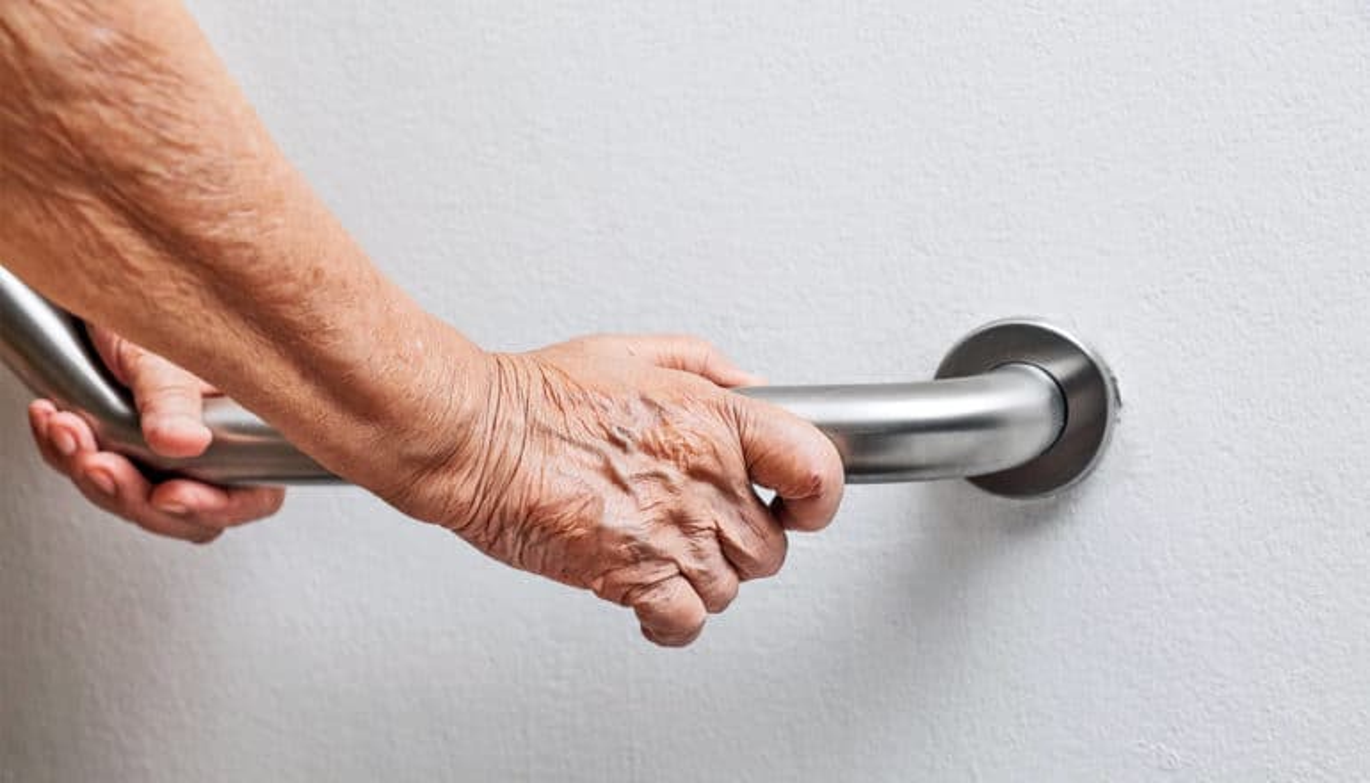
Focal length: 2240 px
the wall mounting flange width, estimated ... 7.3 centimeters
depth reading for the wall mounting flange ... 92.3 centimeters
